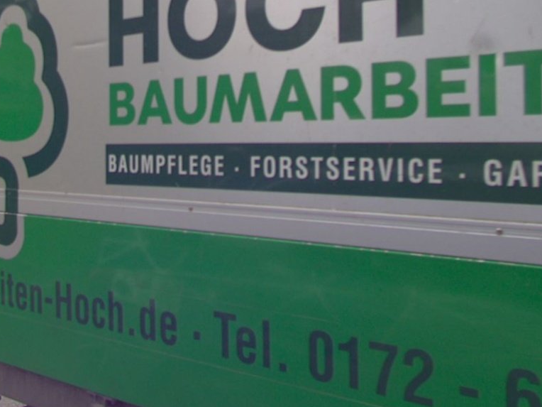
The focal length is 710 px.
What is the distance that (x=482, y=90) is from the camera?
4.02ft

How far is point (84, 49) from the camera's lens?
1.82 meters

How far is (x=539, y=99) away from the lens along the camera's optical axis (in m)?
1.18

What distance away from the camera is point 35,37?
1773 mm

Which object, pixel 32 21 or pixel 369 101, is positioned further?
pixel 32 21

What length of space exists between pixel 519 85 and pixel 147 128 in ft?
2.41

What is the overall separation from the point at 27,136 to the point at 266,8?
3.17 feet

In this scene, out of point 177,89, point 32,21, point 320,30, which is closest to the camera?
point 320,30

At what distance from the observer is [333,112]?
4.26 feet

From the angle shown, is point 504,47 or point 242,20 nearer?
point 504,47

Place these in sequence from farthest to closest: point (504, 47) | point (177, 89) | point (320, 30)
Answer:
point (177, 89)
point (320, 30)
point (504, 47)

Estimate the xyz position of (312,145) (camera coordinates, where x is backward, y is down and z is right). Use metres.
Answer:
(-1.34, -0.11, 0.07)

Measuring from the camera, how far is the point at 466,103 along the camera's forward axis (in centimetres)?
124

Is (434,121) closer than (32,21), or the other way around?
(434,121)

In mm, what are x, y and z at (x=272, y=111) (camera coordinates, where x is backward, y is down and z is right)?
(-1497, -188, 0)

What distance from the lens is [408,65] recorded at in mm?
1267

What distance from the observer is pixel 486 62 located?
1.20m

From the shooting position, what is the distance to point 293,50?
132 cm

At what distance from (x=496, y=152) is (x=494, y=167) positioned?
0.21ft

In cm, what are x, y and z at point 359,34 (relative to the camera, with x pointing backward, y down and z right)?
(-119, -27, 14)

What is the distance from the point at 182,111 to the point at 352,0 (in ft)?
1.36

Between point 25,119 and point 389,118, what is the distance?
1169 mm

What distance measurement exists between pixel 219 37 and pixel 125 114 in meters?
0.36
